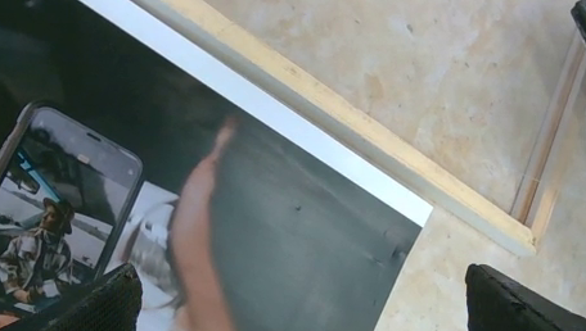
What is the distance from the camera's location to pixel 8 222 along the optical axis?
11.05 inches

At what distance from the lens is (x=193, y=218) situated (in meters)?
0.321

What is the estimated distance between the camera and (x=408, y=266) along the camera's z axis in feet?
1.257

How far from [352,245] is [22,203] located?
0.198 m

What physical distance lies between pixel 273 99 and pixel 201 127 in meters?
0.050

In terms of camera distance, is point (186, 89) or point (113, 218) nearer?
point (113, 218)

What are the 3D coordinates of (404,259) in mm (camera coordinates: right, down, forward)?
(77, 65, 378)

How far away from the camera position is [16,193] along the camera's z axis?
284 mm

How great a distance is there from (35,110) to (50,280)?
0.088 m

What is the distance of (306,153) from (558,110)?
0.793 ft

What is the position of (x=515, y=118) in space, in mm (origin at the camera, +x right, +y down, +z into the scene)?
(178, -37, 443)

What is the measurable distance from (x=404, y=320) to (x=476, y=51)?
213 mm

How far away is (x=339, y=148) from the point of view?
0.367m

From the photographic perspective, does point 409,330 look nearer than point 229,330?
No

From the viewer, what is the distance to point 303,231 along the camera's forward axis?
351mm

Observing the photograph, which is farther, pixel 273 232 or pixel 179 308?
pixel 273 232

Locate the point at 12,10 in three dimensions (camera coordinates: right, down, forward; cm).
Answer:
(-14.5, -8.0, 29.5)

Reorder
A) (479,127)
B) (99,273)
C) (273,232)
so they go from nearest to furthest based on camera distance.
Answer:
(99,273) < (273,232) < (479,127)

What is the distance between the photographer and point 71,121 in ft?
0.985

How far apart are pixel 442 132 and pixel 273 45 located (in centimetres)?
14.2

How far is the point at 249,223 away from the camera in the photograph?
336 millimetres

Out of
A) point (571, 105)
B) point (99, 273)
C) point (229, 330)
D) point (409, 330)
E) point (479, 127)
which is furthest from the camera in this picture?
point (571, 105)

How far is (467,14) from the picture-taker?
0.434m
